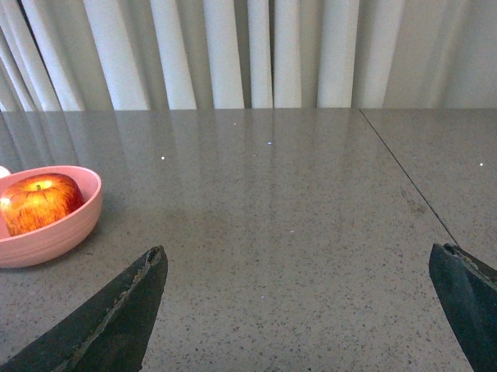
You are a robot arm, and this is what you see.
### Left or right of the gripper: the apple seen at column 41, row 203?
left

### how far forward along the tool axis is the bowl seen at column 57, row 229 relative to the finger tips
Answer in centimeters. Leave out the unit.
14.7

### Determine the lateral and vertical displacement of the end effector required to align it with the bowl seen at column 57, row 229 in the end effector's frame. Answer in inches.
7.4 left, 4.3 down

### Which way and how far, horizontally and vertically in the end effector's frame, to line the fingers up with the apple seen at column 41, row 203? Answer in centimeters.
21.4 left, 9.9 down

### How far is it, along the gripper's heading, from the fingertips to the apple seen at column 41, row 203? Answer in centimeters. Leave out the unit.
17.2

